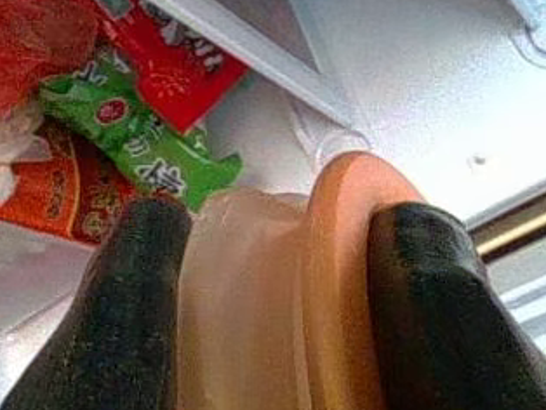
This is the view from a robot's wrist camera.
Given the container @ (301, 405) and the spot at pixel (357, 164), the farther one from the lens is the spot at pixel (357, 164).
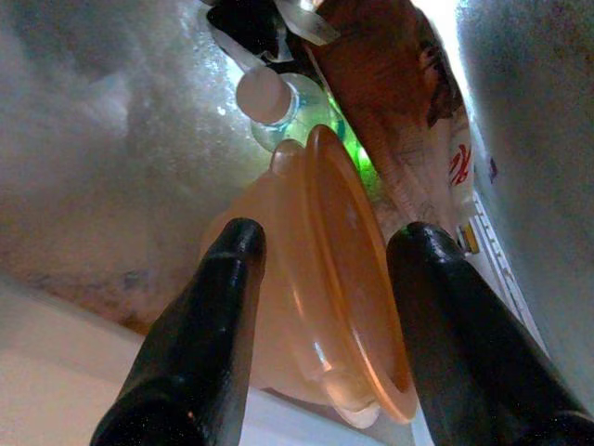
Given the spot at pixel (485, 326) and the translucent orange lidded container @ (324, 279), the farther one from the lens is the translucent orange lidded container @ (324, 279).
